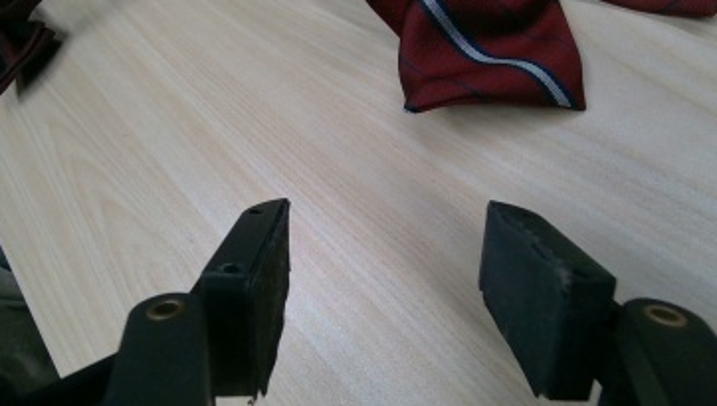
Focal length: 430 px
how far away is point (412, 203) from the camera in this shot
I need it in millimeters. Around 160 mm.
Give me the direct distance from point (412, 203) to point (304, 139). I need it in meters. Around 0.057 m.
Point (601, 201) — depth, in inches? Around 5.4 in.
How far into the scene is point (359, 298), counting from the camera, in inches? Around 6.2 in.
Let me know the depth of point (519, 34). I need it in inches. Around 6.1 in.
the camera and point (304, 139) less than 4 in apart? No.
